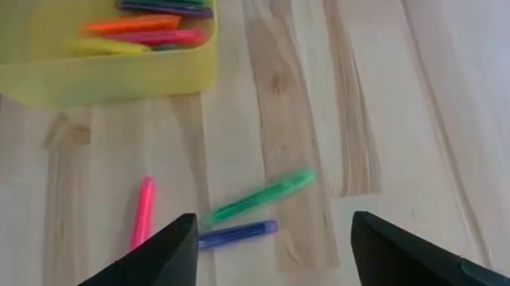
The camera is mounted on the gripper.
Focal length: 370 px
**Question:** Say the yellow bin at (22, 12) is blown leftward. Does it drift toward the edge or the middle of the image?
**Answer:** the edge

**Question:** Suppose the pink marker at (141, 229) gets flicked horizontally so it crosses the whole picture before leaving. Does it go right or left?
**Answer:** right

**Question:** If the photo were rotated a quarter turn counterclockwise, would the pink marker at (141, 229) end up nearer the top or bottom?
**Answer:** bottom

